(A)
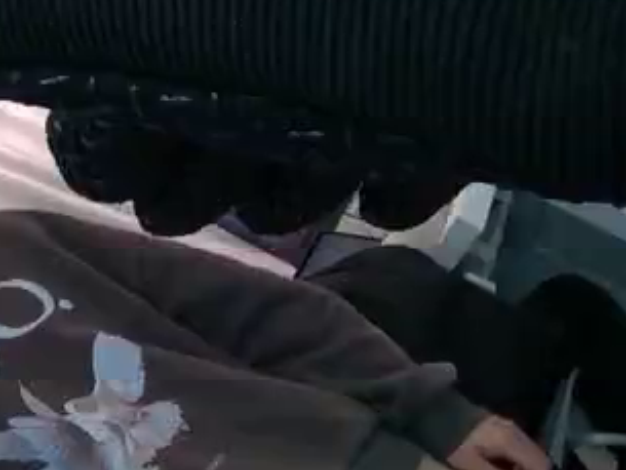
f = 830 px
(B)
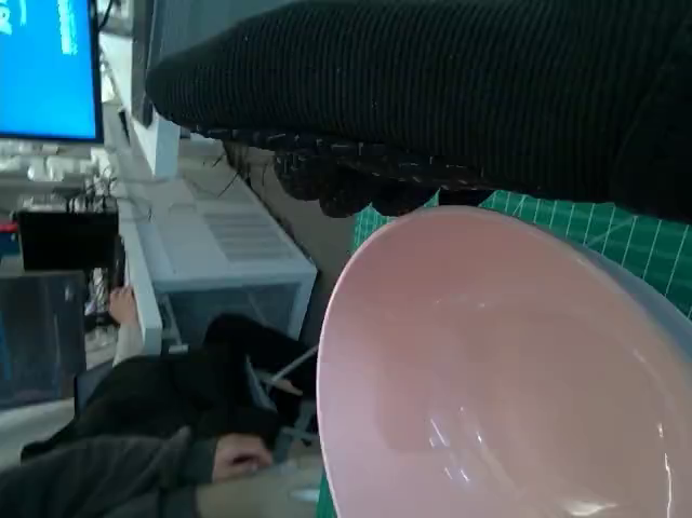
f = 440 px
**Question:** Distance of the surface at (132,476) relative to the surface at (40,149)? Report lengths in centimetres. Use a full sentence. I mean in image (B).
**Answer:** The straight-line distance between the surface at (40,149) and the surface at (132,476) is 349.8 centimetres.

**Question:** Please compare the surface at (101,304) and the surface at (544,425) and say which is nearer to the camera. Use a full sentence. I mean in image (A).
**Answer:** Between the surface at (101,304) and the surface at (544,425), the lens is nearest to the surface at (101,304).

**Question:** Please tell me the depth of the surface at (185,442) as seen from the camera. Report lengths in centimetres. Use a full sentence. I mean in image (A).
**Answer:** The distance from the camera to the surface at (185,442) is 64.2 centimetres.

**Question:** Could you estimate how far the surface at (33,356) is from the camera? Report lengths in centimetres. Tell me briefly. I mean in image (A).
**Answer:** The depth of the surface at (33,356) is 66.1 centimetres.

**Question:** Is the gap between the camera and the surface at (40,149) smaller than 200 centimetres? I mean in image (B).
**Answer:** Nope

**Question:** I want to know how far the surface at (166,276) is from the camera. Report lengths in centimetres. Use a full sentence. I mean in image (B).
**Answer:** The surface at (166,276) appears at a camera distance of 169.2 centimetres.

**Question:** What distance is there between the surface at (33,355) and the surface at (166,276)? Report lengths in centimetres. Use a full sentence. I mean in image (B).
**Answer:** The surface at (166,276) lies at a distance from the surface at (33,355) of about 66.9 centimetres.

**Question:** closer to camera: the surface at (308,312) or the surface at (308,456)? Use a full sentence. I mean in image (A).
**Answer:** Of the surface at (308,312) and the surface at (308,456), the shallower in depth is the surface at (308,456).

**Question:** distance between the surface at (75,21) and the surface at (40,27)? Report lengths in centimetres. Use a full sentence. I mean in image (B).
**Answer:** The estimated distance from the surface at (40,27) to the surface at (75,21) is 7.2 centimetres.

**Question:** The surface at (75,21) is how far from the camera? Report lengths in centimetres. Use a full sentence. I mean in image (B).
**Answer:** The distance between the lens and the surface at (75,21) is 99.1 centimetres.

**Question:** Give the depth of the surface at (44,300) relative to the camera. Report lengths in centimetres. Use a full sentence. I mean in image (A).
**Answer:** Seen from the camera, the surface at (44,300) lies at a depth of 70.1 centimetres.

